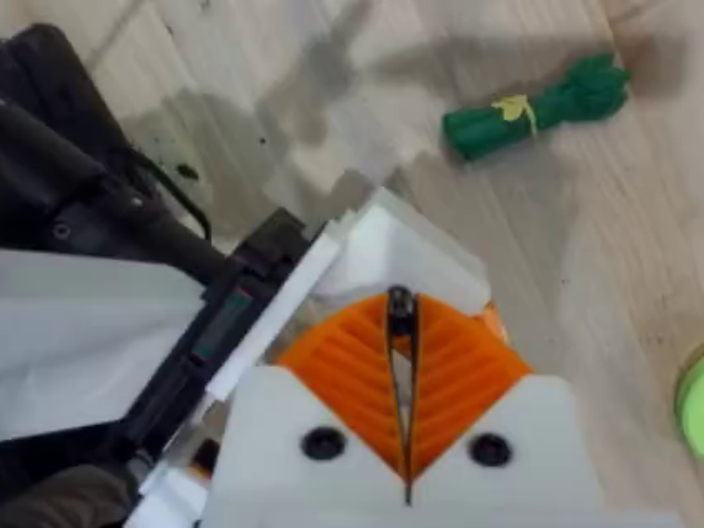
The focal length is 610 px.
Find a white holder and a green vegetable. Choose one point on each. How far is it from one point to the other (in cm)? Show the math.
White holder: pixel (410, 247), depth ≈ 20.0 cm
Green vegetable: pixel (535, 109), depth ≈ 33.4 cm
Offset across the image ≈ 11.2 cm
Depth offset = 33.4 - 20.0 = 13.4 cm
Straight-line distance = sqrt(offset across the image^2 + depth offset^2) = sqrt(11.2^2 + 13.4^2) = 17.5 cm
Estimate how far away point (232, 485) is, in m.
0.122
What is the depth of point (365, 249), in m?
0.201
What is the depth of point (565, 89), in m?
0.331
